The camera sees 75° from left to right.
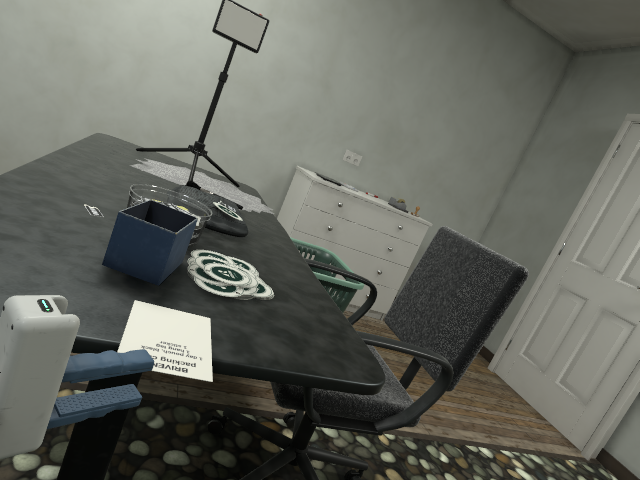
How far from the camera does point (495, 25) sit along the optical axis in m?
3.26

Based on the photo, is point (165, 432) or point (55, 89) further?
point (55, 89)

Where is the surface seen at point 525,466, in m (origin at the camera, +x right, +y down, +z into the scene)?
(1.023, 1.127, 2.080)

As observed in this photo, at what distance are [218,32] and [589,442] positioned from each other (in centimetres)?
288.4

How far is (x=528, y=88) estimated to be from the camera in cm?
352.0

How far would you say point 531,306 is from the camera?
10.061ft

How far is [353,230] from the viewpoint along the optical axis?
2.94m

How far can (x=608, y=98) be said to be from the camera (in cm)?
312.9

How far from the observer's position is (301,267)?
3.394ft

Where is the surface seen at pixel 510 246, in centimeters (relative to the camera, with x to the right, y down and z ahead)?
(161.4, 5.5, 353.9)

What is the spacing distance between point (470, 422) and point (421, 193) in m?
1.88

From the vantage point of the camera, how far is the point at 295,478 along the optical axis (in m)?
1.41

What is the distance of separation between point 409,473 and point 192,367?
4.967ft

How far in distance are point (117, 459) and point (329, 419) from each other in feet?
2.10

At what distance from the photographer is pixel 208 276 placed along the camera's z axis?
0.73 meters

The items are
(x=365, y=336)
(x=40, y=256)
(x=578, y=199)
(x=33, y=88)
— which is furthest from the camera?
(x=578, y=199)

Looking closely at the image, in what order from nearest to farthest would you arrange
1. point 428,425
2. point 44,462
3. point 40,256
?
point 40,256
point 44,462
point 428,425

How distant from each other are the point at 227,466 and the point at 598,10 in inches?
137.24

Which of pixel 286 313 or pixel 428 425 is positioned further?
pixel 428 425

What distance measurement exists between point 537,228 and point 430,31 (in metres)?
1.75

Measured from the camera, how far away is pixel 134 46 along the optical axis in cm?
262.3

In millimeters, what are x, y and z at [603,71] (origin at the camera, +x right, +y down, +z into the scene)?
(2196, -1305, 3237)

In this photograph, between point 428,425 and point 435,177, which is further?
point 435,177
